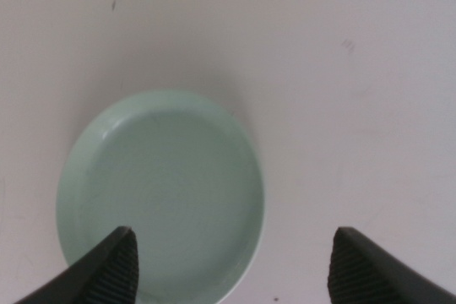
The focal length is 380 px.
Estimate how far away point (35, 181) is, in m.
0.37
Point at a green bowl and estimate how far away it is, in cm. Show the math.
Position in the image: (161, 194)
Opposite edges: (57, 196), (263, 196)
Apparent size = 263 − 57 = 206 px
True size ≈ 18.0 cm
Depth = focal length × true size ÷ apparent size = 380 × 18.0 ÷ 206 = 33.2 cm
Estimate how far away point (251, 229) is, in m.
0.30
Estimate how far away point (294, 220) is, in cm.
29.7
